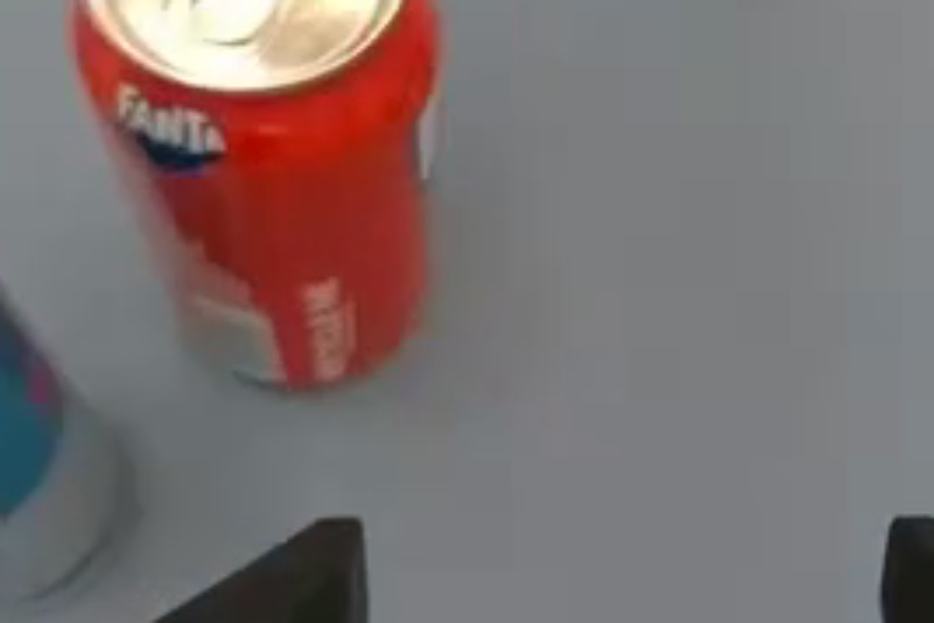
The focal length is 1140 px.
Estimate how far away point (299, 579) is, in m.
0.09
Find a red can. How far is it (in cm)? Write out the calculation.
Pixel: (257, 29)
Edges: (96, 110), (428, 110)
Apparent size = 428 - 96 = 332 px
Real size ≈ 5.3 cm
Distance from the camera = focal length * real size / apparent size = 1140 * 5.3 / 332 = 18.2 cm
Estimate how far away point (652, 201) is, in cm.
31.7
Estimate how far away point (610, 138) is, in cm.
32.3
